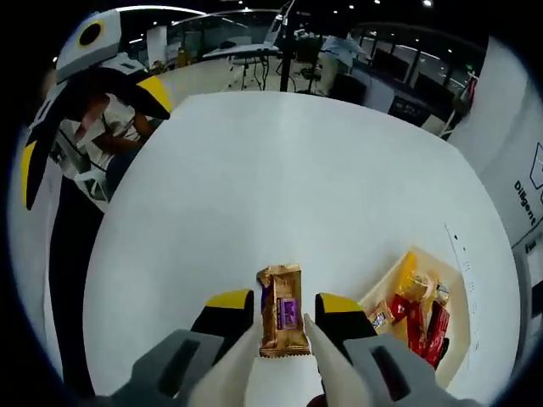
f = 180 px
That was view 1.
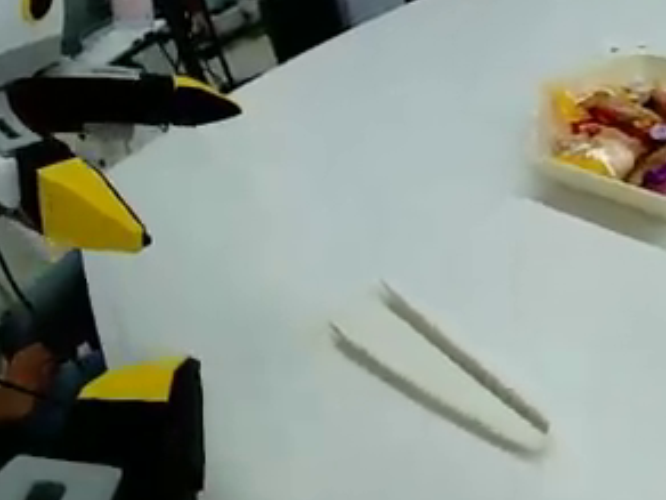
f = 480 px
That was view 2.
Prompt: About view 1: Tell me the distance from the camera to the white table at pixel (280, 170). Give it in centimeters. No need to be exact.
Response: 25 cm

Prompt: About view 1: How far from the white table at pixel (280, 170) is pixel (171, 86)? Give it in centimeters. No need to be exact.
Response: 405 cm

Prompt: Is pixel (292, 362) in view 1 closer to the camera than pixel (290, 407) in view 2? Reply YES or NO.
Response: YES

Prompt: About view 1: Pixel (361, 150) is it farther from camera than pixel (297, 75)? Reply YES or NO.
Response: NO

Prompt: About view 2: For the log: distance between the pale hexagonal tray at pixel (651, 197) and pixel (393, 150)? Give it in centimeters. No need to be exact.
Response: 25 cm

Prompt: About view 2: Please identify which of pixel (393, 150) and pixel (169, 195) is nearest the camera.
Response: pixel (393, 150)

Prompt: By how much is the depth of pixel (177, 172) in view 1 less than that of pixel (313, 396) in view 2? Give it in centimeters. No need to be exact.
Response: 5 cm

